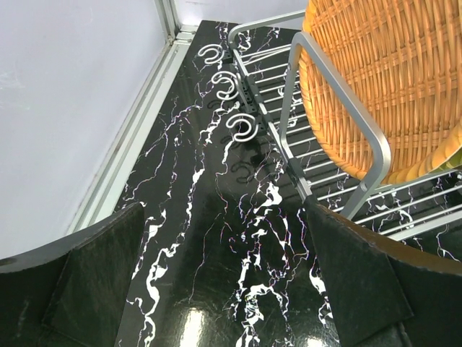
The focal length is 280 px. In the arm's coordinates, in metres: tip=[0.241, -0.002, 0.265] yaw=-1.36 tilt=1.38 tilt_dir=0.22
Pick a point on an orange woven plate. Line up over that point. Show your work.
Orange woven plate: at (395, 50)
Going straight down, the gripper lands at: (240, 287)
Error right in the picture: about 0.105 m
Error up in the picture: about 0.100 m
Picture right, in the arm's axes = (cos(yaw), sin(yaw)) = (cos(-1.36), sin(-1.36)) = (0.209, -0.978)
Picture up, in the arm's axes = (-sin(yaw), cos(yaw)) = (0.978, 0.209)
Move = error right * picture right + error up * picture up = 0.105 * (0.209, -0.978) + 0.100 * (0.978, 0.209) = (0.120, -0.082) m
New position = tip + move = (0.241, -0.002) + (0.120, -0.082) = (0.361, -0.084) m
Distance to move = sqrt(0.120^2 + (-0.082)^2) = 0.145 m
Lined up before the move (within 0.02 m)? 0.145 >= 0.02, so no
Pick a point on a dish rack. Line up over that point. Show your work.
Dish rack: at (270, 97)
Going straight down, the gripper lands at: (240, 287)
Error right in the picture: about 0.058 m
Error up in the picture: about 0.331 m
Picture right, in the arm's axes = (cos(yaw), sin(yaw)) = (cos(-1.36), sin(-1.36)) = (0.209, -0.978)
Picture up, in the arm's axes = (-sin(yaw), cos(yaw)) = (0.978, 0.209)
Move = error right * picture right + error up * picture up = 0.058 * (0.209, -0.978) + 0.331 * (0.978, 0.209) = (0.336, 0.012) m
New position = tip + move = (0.241, -0.002) + (0.336, 0.012) = (0.577, 0.010) m
Distance to move = sqrt(0.336^2 + 0.012^2) = 0.336 m
Lined up before the move (within 0.02 m)? 0.336 >= 0.02, so no
